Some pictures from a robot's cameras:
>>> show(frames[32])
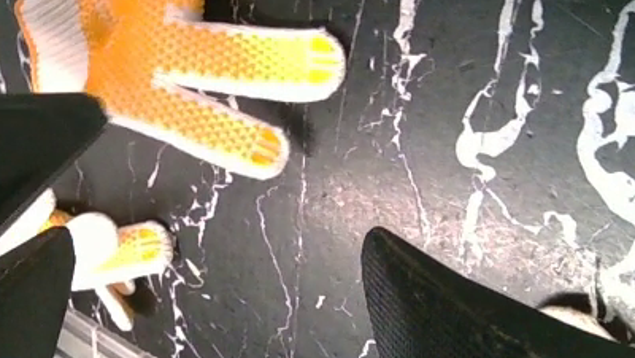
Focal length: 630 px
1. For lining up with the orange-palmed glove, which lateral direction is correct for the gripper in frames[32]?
left
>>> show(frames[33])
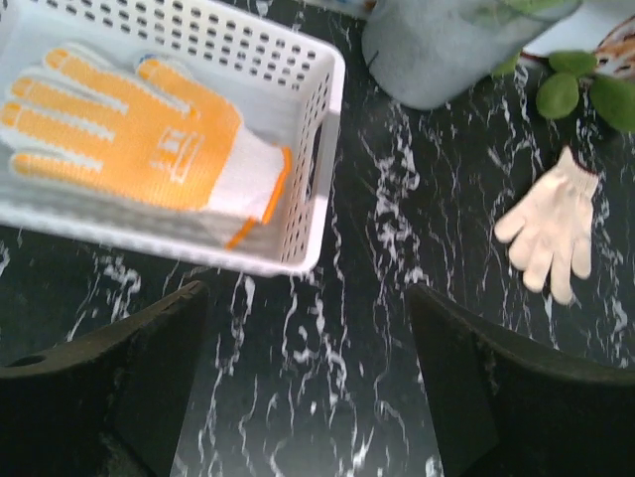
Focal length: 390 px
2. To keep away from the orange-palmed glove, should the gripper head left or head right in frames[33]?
right
